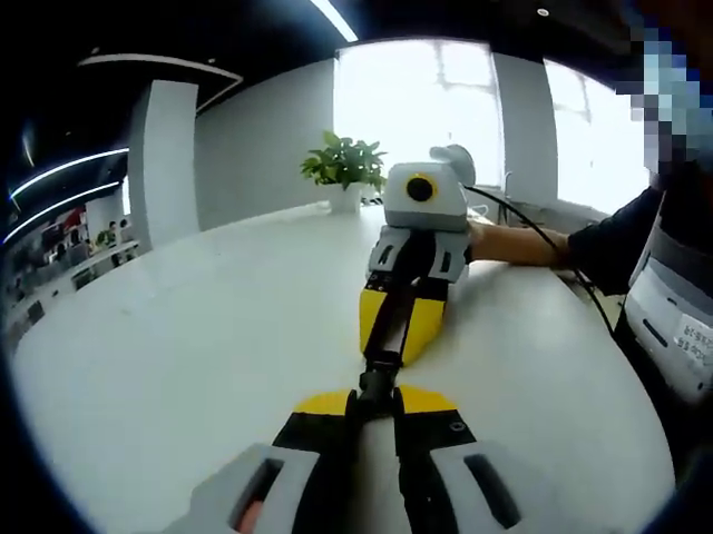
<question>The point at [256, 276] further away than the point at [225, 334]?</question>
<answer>yes</answer>
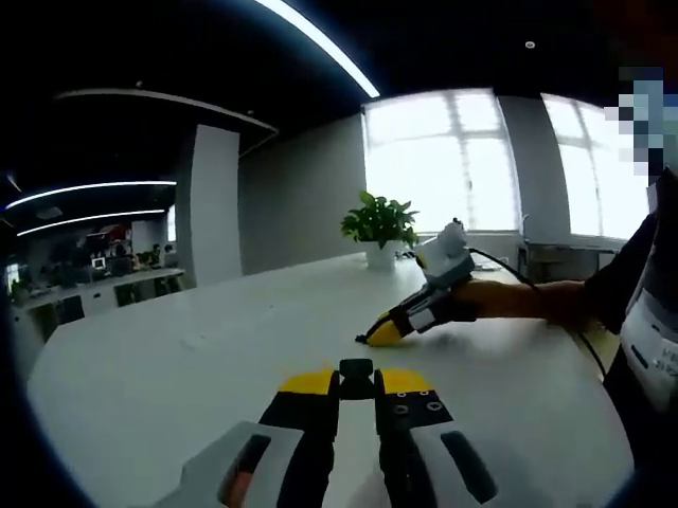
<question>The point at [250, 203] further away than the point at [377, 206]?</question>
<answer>yes</answer>
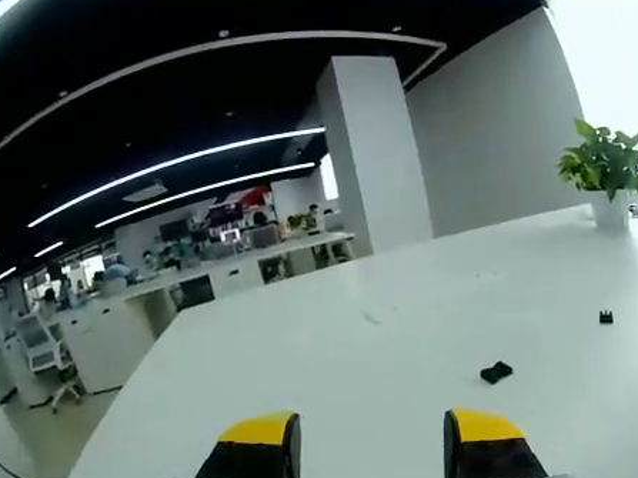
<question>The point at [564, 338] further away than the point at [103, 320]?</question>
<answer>no</answer>
